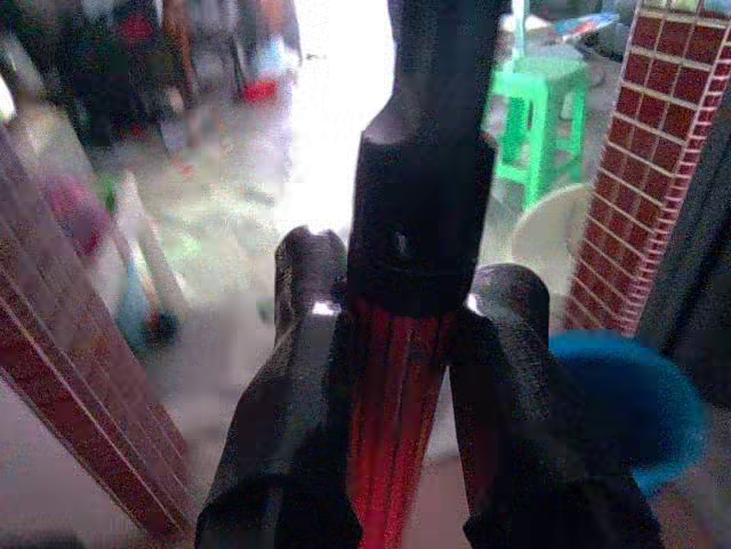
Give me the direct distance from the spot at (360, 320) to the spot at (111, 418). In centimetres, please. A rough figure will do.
68
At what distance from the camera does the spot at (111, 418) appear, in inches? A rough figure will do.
25
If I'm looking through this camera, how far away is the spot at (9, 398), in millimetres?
565
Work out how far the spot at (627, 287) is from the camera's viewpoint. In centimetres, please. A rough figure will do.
80
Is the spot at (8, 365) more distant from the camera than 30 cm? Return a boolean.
true
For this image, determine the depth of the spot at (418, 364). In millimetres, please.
85
